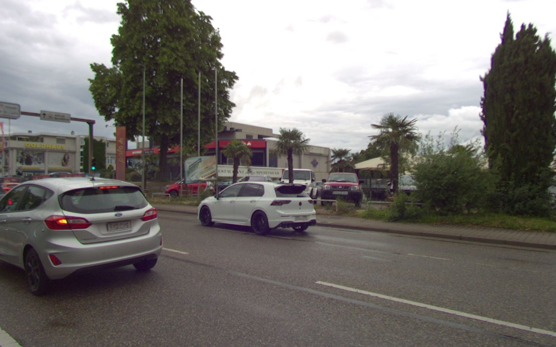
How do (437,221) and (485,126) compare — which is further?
(485,126)

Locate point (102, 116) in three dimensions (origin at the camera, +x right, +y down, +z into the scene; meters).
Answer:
(-14.39, -4.52, 30.04)

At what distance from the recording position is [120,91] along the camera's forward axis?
3095 centimetres

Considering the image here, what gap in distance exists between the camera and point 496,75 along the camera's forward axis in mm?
13923

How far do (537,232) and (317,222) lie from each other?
6.20 meters

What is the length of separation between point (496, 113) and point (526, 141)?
55.9 inches

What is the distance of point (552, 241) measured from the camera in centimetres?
908

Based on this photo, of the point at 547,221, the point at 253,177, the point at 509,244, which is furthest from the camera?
the point at 253,177

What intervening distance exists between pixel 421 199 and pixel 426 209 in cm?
38

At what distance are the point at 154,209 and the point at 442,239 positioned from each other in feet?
25.3

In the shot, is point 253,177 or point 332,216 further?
point 253,177

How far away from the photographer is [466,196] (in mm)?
12072

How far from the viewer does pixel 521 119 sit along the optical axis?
42.9 feet

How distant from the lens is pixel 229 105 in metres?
31.4

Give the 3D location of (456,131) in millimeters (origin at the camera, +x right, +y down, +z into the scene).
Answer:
(6325, -1466, 13421)

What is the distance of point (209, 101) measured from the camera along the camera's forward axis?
102ft

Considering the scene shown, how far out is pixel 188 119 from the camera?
29358 millimetres

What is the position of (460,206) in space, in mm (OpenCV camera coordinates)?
(5888, 1052, 12201)

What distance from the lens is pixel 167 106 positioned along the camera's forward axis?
28433 mm

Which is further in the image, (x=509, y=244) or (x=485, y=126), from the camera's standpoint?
(x=485, y=126)

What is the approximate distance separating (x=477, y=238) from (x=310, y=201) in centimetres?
443

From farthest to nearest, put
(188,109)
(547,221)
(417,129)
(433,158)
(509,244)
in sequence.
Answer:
(188,109) → (417,129) → (433,158) → (547,221) → (509,244)

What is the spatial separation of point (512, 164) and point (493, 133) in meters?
1.25
